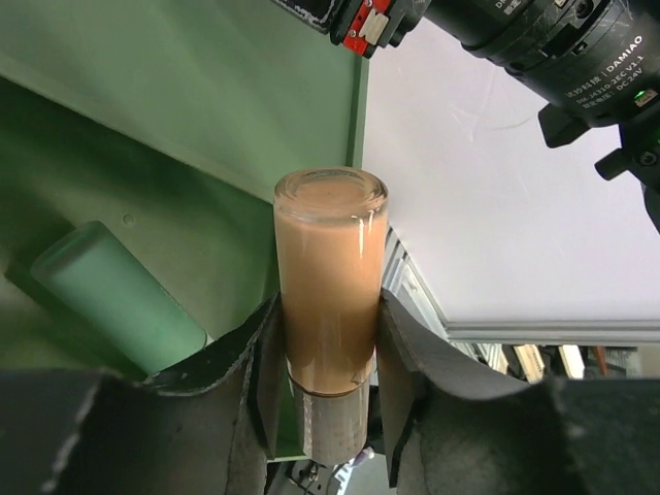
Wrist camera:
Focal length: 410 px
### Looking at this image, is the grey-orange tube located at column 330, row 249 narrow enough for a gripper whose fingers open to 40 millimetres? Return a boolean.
true

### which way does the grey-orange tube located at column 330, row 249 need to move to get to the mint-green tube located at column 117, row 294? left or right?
left

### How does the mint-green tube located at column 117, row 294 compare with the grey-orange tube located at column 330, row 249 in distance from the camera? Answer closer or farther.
farther

